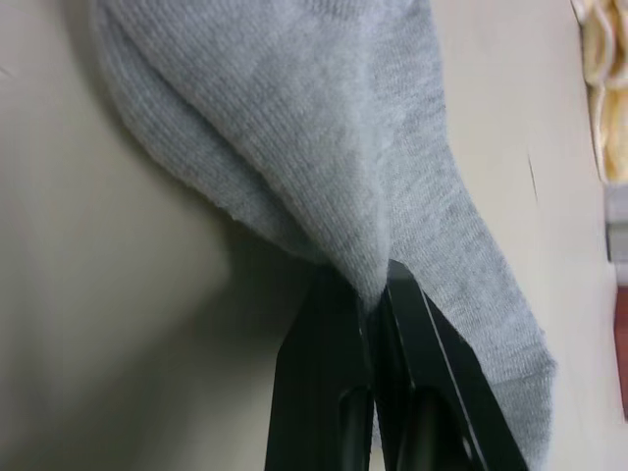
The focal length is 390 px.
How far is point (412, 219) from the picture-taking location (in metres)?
0.105

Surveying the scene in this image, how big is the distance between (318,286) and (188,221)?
1.05 inches

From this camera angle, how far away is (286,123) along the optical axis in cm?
6.3

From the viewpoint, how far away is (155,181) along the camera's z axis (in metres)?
0.066

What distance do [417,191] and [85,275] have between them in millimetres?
80

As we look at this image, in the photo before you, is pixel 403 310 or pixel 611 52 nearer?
pixel 403 310

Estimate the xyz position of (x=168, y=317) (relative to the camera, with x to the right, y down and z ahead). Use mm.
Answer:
(-26, 15, 69)

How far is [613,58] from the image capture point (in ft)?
0.980

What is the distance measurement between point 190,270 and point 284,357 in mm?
24

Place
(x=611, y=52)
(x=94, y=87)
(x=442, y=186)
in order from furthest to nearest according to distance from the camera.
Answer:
(x=611, y=52), (x=442, y=186), (x=94, y=87)

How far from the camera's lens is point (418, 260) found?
108 millimetres

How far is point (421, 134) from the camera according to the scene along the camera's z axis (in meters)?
0.104

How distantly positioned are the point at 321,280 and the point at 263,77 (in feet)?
0.115

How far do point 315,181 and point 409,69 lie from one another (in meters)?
0.054

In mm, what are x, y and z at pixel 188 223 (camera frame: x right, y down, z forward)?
(-23, -2, 71)

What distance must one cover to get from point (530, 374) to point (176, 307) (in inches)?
4.73

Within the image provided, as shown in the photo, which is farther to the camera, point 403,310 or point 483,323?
point 483,323

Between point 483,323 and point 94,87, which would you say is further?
point 483,323

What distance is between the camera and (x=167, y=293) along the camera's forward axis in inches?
2.71

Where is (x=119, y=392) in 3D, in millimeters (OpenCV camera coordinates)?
(-32, 27, 64)

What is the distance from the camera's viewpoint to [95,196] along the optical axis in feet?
0.198

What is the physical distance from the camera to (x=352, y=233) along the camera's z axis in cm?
6.7

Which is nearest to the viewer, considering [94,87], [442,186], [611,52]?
[94,87]
